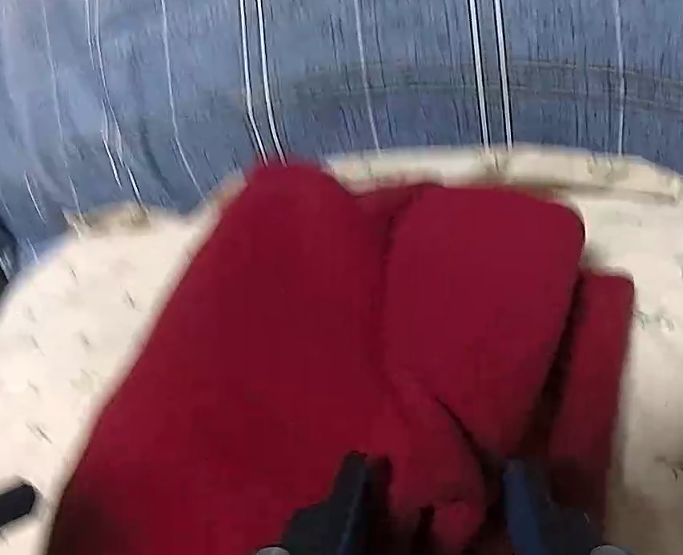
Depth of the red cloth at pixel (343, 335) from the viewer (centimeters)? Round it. 17 cm
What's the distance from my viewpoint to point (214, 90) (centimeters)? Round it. 34 cm
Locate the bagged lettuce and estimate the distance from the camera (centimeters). no bagged lettuce in view
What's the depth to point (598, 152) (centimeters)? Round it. 27 cm
